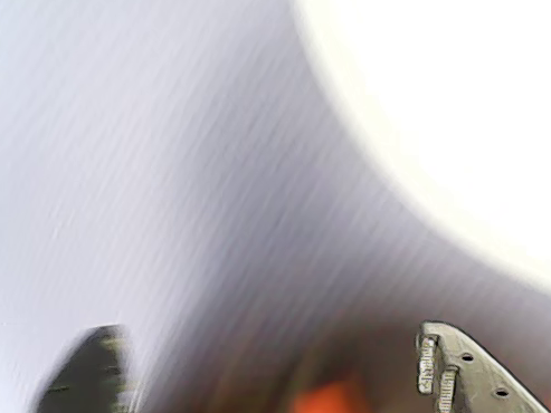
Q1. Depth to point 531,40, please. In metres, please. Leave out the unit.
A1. 0.185

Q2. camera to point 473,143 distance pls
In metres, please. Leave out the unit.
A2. 0.202

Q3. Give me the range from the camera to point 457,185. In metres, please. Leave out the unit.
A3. 0.208

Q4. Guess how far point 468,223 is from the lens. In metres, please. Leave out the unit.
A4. 0.208

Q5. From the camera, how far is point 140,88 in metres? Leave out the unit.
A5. 0.234

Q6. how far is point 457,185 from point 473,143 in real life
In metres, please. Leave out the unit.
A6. 0.016

